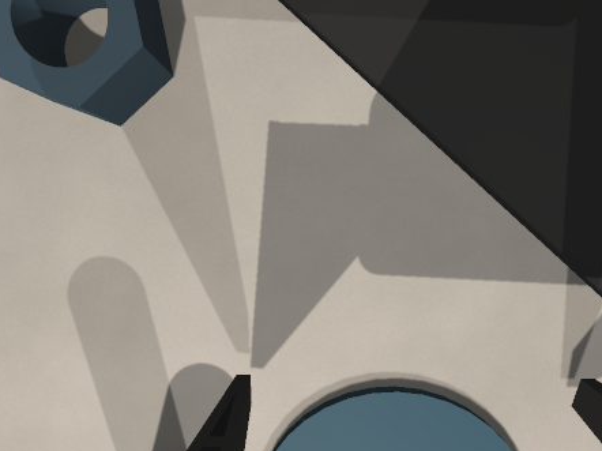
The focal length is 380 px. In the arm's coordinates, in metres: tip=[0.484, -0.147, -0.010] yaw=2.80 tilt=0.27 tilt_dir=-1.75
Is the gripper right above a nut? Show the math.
Nut: pixel (94, 82)
Where the gripper would land: (406, 378)
Gap right in the image ≈ -0.086 m
Gap up in the image ≈ 0.083 m
Image right, in the arm's axes = (cos(yaw), sin(yaw)) = (cos(2.80), sin(2.80)) = (-0.942, 0.335)
Image up, in the arm's axes = (-sin(yaw), cos(yaw)) = (-0.335, -0.942)
Move = gap right × image right + gap up × image up = -0.086 × (-0.942, 0.335) + 0.083 × (-0.335, -0.942) = (0.053, -0.107) m
Goal = tip + move = (0.484, -0.147) + (0.053, -0.107) = (0.537, -0.254) m
Distance to move = √(0.053² + (-0.107)²) = 0.119 m
Lined up (within 0.02 m)? 0.119 ≥ 0.02, so no
